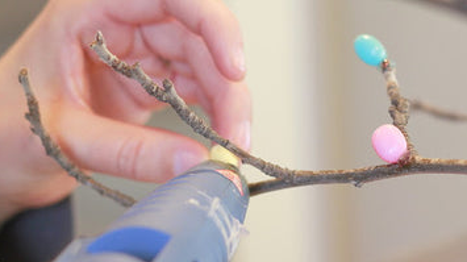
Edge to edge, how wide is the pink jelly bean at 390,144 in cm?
Approx. 1.3 cm
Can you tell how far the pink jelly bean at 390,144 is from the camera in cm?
Approx. 39.7 cm
